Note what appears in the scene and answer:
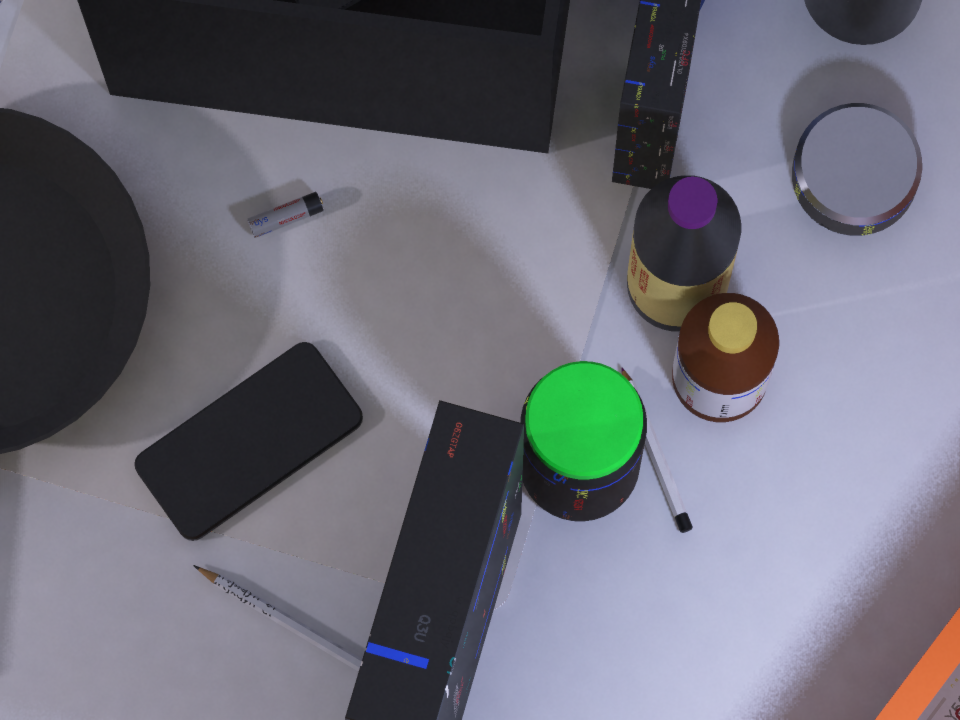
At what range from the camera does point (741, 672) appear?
7.680 feet

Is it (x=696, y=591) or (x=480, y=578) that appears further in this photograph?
(x=696, y=591)

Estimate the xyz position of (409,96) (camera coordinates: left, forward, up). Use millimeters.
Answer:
(46, 2340, 172)

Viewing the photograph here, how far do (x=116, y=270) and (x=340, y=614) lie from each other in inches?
10.88

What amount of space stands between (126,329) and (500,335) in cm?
24.8

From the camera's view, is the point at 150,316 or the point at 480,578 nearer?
the point at 480,578

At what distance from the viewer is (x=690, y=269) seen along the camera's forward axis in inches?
88.65

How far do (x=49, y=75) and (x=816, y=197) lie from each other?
52.6 centimetres

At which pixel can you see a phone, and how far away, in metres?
(248, 441), 2.368 metres

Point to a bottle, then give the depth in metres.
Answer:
(681, 248), 2.238 metres

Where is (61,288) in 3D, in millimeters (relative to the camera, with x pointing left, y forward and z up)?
(280, 2397, 48)

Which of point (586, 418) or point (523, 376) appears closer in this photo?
point (586, 418)

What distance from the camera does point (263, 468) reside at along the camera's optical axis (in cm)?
236.4

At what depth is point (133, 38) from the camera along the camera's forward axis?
2.303 meters

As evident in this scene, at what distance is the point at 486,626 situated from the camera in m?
2.314

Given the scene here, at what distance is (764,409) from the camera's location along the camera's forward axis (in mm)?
2382

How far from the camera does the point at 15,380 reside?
7.817 feet

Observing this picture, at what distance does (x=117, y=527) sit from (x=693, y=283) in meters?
0.417

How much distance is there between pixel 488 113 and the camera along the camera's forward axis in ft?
7.717
